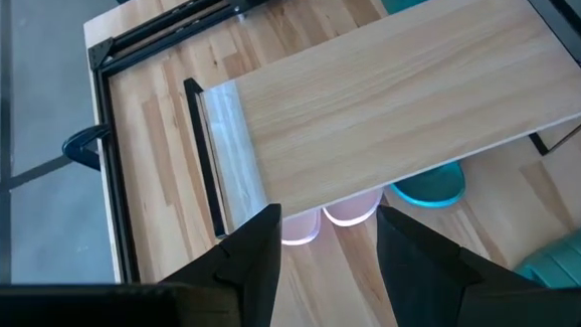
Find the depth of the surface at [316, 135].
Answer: Its depth is about 37.3 cm.
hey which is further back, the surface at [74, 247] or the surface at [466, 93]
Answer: the surface at [74, 247]
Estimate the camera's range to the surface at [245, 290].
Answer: The depth is 6.4 cm.
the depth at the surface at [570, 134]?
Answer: Maybe 38.2 cm.
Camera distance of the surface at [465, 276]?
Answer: Maybe 6.0 cm.
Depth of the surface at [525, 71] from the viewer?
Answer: The depth is 32.9 cm.
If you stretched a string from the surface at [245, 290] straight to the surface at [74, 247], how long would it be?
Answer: Roughly 184.9 cm in a straight line.
